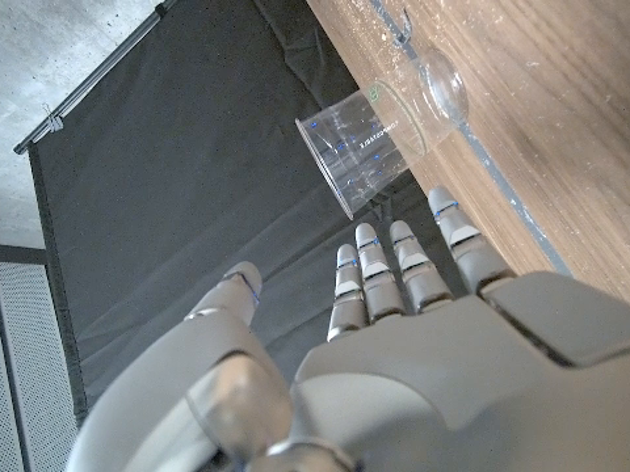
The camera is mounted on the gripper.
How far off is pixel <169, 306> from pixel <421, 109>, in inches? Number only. 24.5
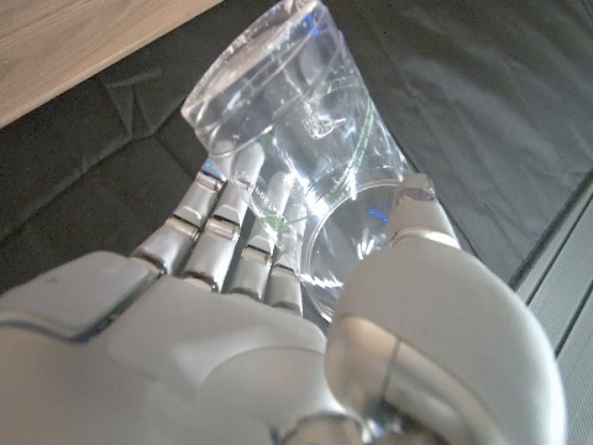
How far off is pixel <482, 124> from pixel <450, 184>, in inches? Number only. 7.0
